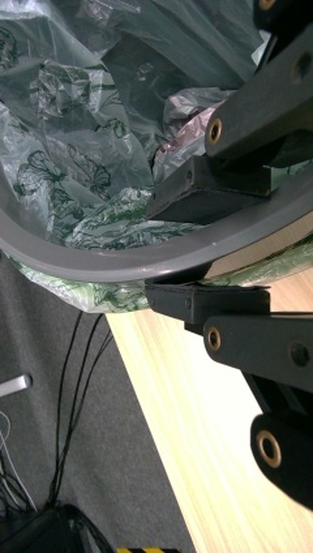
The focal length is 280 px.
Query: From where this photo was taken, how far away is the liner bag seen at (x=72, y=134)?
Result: roughly 21.2 cm
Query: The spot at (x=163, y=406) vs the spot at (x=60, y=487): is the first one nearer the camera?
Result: yep
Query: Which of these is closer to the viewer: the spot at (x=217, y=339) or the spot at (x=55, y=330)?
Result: the spot at (x=217, y=339)
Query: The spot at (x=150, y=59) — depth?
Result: roughly 23.7 cm
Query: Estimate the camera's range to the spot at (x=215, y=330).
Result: roughly 6.8 cm
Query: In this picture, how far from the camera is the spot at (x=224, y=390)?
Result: roughly 36.5 cm
